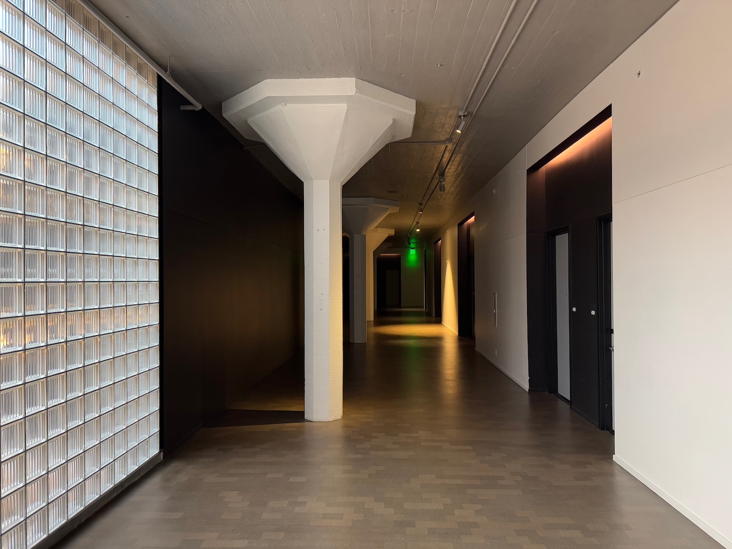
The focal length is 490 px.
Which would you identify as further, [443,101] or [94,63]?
[443,101]

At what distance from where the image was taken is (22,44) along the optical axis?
2801 millimetres

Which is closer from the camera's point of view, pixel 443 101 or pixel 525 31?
pixel 525 31

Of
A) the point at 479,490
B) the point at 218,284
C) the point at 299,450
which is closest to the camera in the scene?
the point at 479,490

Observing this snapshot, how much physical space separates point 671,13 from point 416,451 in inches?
164

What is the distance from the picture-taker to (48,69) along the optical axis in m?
3.00

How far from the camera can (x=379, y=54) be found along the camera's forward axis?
4336 mm

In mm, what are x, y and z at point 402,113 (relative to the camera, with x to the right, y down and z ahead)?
(395, -1752, 5367)

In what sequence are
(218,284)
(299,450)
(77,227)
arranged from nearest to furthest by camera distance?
(77,227) < (299,450) < (218,284)

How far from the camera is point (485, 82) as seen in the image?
4.93 meters

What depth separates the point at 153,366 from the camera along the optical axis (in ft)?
14.3

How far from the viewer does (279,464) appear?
14.5 feet

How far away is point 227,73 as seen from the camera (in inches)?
185

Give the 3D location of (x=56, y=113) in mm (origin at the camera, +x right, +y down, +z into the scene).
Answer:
(-1924, -1001, 3066)

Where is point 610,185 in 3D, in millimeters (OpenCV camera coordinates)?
(2522, -920, 5086)

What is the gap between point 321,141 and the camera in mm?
5332

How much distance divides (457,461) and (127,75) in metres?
4.31

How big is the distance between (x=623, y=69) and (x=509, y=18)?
131cm

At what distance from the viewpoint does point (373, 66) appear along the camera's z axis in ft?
15.0

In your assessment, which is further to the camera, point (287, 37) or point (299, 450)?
point (299, 450)

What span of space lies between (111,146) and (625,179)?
4211 mm

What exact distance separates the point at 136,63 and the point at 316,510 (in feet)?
12.5

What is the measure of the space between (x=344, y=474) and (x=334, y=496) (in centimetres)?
43
